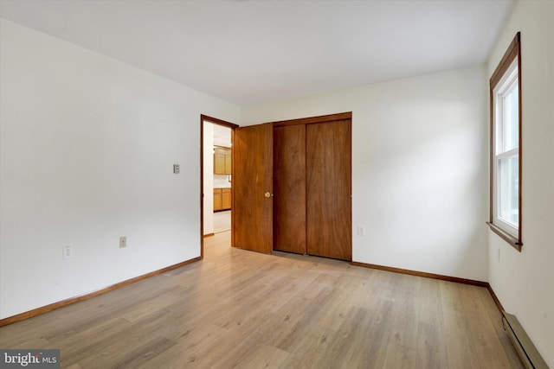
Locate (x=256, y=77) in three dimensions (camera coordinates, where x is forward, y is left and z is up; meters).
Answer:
(3.10, 0.24, 1.25)

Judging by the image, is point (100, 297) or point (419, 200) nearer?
point (100, 297)

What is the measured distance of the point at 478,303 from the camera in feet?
7.69

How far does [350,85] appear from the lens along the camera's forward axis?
3402 mm

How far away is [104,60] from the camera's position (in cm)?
259

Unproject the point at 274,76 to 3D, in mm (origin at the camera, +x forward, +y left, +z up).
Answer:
(3074, 25, 1254)

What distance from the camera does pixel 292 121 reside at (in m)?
3.93

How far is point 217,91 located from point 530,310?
368 cm

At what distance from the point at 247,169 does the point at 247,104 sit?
106 cm

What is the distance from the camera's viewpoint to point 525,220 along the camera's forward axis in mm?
1662

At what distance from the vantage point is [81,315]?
2156 mm

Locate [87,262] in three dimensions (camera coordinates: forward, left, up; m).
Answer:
(2.48, 1.77, -0.73)

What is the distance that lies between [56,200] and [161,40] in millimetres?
1647

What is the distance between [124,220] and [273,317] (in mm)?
1824

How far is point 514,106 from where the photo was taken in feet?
7.22

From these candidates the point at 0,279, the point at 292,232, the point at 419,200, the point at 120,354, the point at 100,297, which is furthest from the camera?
the point at 292,232

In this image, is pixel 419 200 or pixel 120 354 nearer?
pixel 120 354

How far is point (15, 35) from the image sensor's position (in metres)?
2.04

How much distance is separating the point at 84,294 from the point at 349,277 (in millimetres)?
2655

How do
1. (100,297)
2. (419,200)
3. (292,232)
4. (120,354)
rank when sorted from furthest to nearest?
(292,232)
(419,200)
(100,297)
(120,354)

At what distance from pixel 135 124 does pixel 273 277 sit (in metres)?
2.27

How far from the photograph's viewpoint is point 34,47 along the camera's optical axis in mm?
2141

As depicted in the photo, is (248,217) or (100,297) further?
(248,217)
